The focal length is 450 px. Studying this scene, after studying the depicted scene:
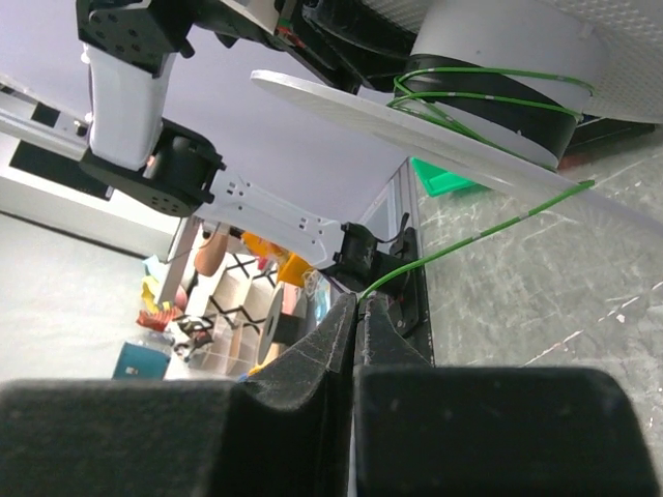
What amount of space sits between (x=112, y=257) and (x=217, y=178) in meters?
3.405

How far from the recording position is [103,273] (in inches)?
137.20

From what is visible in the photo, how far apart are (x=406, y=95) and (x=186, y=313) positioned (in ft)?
10.358

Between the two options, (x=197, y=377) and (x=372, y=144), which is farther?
(x=197, y=377)

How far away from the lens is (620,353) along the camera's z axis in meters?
0.350

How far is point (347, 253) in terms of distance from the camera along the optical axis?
65.0 cm

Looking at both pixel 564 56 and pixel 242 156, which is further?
pixel 242 156

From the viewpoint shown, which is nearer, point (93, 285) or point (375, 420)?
point (375, 420)

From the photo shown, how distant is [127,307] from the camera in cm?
339.7

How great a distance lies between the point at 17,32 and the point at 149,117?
595 mm

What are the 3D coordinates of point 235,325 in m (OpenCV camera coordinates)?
(-0.640, 0.523, 3.132)

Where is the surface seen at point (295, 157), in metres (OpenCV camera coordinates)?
(-0.070, -0.183, 0.920)

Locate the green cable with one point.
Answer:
(503, 226)

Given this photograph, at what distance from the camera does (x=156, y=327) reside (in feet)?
10.325

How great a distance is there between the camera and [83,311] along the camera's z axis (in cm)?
325.4

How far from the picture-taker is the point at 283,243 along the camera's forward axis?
632 millimetres

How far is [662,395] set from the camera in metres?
0.308

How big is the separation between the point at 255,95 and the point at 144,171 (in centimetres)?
35.7
